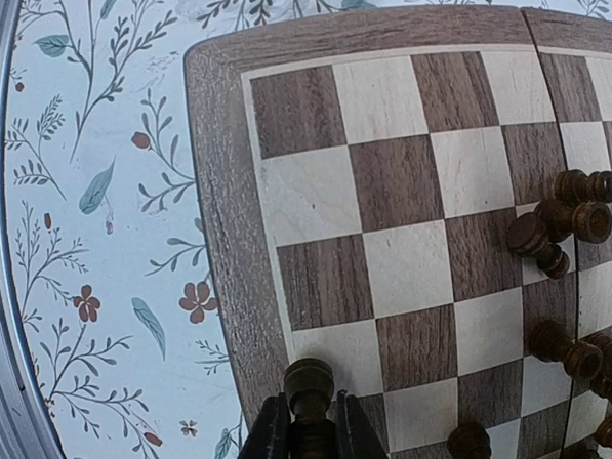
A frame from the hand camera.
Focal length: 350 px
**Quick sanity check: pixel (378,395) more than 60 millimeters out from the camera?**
yes

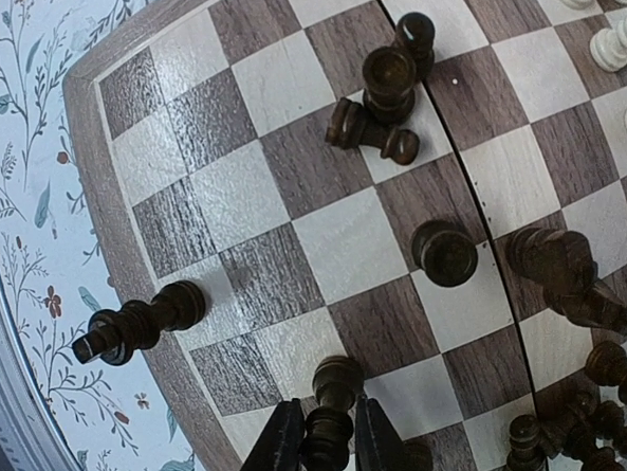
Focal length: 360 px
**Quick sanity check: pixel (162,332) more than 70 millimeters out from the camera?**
yes

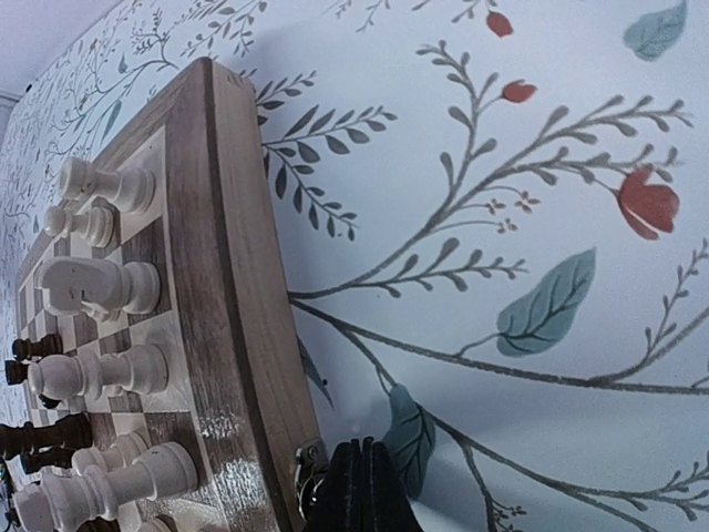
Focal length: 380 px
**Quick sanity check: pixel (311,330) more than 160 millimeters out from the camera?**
no

